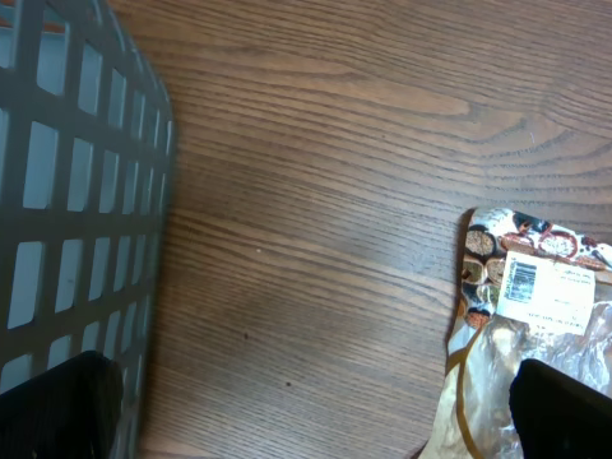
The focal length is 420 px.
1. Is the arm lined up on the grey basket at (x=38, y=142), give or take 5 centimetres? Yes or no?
No
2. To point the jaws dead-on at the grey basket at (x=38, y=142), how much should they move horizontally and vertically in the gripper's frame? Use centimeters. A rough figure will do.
9 centimetres to the left, then 4 centimetres up
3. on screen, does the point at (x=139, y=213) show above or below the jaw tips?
Above
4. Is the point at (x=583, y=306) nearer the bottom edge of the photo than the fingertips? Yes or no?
No
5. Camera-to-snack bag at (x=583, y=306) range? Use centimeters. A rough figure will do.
24 centimetres
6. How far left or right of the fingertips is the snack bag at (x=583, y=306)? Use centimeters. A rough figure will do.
16 centimetres to the right
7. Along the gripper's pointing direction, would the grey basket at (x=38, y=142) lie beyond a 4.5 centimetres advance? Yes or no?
Yes
